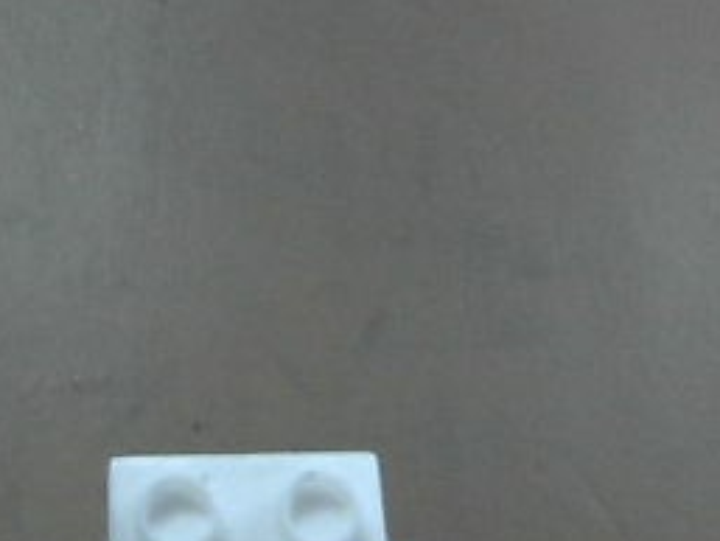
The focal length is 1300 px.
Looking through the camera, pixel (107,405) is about 23.9 cm away.
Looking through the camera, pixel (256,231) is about 26.1 cm away.
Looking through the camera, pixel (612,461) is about 25.7 cm away.
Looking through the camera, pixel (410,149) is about 27.7 cm away.
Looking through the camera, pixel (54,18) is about 27.2 cm away.
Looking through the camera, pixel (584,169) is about 28.4 cm away.
